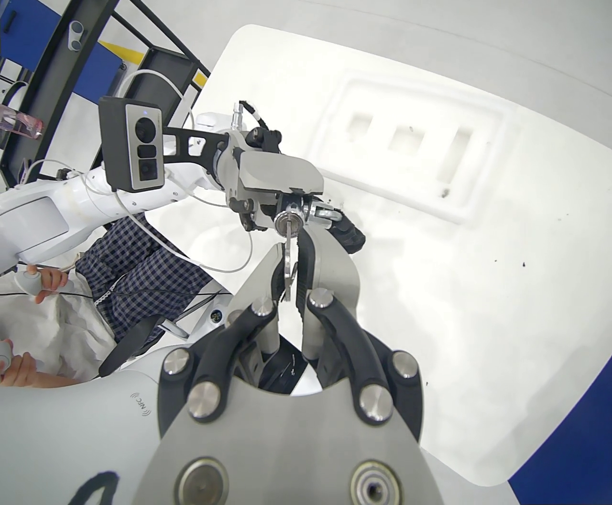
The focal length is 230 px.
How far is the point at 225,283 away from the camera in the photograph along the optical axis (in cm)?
53.8

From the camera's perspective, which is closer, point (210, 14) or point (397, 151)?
point (397, 151)

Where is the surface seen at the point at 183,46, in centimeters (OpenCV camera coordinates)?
(-43.1, -73.4, 81.5)

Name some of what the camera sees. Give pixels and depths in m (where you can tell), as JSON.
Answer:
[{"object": "key", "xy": [288, 260]}, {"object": "keyhole", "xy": [288, 220], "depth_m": 0.139}]

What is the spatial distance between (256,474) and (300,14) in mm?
1765

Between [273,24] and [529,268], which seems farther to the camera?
[273,24]

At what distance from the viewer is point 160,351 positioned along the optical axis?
1.347 ft

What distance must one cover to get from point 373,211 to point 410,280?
0.485 feet

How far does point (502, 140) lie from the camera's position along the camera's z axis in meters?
0.356

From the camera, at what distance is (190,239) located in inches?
22.83

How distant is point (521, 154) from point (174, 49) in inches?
78.63

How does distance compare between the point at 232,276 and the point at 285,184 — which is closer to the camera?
the point at 285,184

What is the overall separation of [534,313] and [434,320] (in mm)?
158

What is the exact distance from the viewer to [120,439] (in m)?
0.250

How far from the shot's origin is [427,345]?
39.4 cm

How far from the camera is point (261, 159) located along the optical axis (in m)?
0.160

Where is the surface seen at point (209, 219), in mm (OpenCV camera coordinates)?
(-222, -52, 565)

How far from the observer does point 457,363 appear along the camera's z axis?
0.376 metres
